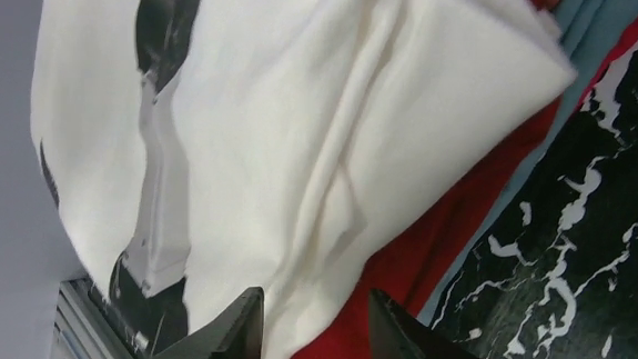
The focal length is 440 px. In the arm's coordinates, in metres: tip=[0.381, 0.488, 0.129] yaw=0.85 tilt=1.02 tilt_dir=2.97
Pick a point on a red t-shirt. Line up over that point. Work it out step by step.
Red t-shirt: at (404, 272)
Going straight down, the gripper lands at: (345, 292)
Error right in the picture ≈ 0.014 m
Error up in the picture ≈ 0.007 m
Picture right, in the arm's axes = (cos(yaw), sin(yaw)) = (cos(0.85), sin(0.85)) = (0.660, 0.751)
Picture up, in the arm's axes = (-sin(yaw), cos(yaw)) = (-0.751, 0.660)
Move = error right · picture right + error up · picture up = 0.014 · (0.660, 0.751) + 0.007 · (-0.751, 0.660) = (0.004, 0.015) m
New position = tip + move = (0.381, 0.488) + (0.004, 0.015) = (0.385, 0.503) m
Length of the move = √(0.004² + 0.015²) = 0.016 m
Lined up already (within 0.02 m)? 0.016 < 0.02, so yes
